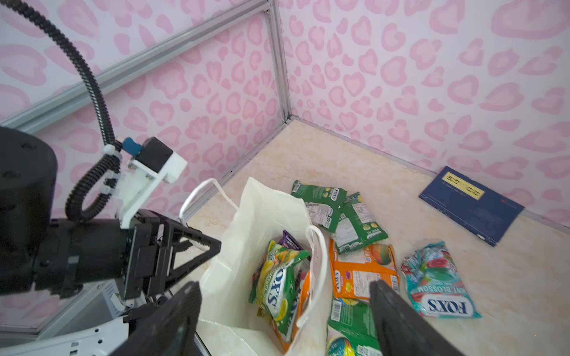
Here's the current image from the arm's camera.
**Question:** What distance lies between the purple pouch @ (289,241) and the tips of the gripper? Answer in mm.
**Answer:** approx. 364 mm

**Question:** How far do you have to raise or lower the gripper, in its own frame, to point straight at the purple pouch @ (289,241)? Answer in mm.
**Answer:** 232 mm down

